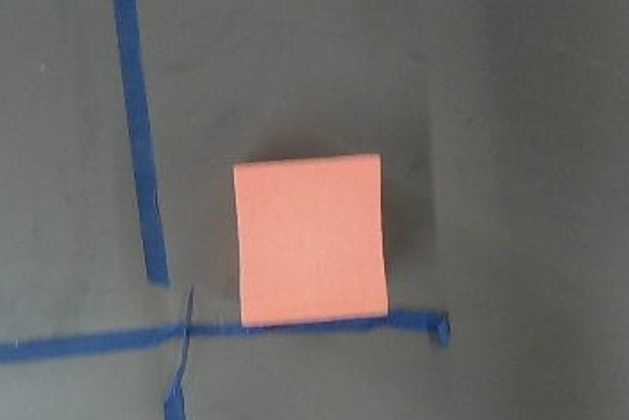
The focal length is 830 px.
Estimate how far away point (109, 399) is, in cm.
39.8
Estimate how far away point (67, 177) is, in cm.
38.1
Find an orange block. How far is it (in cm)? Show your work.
Pixel: (310, 217)
Edges: (306, 159), (315, 320)
Span in pixels = sqrt((315 - 306)^2 + (320 - 159)^2) = 161 px
Real span ≈ 6.4 cm
Depth = focal length * real span / span in pixels = 830 * 6.4 / 161 = 33.0 cm
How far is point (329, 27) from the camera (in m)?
0.375
